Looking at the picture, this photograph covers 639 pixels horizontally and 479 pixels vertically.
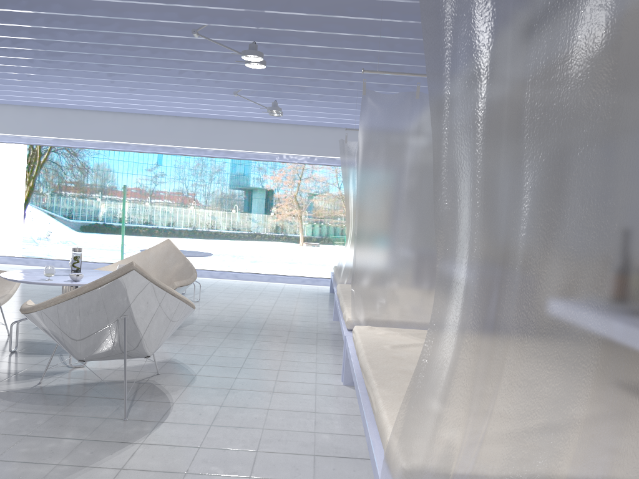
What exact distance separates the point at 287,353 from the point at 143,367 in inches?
42.6

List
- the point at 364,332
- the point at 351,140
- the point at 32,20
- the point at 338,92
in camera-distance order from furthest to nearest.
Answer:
the point at 351,140, the point at 338,92, the point at 32,20, the point at 364,332

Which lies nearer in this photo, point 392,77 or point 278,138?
point 392,77

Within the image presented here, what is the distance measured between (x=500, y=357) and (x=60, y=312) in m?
2.16

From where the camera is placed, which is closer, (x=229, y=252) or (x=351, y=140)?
(x=351, y=140)

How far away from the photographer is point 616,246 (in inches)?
49.7

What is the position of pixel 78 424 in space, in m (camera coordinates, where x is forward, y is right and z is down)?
(2.56, -1.12, 0.86)

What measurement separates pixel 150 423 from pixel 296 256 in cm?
769

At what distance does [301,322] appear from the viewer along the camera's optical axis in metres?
5.49

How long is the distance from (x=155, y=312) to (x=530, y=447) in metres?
2.05

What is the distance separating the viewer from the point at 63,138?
845 centimetres

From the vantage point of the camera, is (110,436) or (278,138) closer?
(110,436)

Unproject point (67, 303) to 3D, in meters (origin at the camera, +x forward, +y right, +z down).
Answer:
(2.64, -1.20, 0.31)

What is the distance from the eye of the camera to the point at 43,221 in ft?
33.7

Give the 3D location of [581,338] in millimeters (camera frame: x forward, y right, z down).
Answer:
(1273, 603, 229)

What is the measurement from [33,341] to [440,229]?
12.0ft

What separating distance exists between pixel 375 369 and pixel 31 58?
512 cm

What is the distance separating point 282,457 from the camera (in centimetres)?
236

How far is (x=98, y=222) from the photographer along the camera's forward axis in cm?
1027

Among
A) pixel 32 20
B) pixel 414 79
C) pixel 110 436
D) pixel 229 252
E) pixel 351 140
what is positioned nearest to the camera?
pixel 110 436

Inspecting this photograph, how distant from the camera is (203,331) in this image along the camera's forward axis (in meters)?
4.74

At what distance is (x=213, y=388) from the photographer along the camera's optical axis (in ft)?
10.6

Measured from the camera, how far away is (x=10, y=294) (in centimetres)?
402
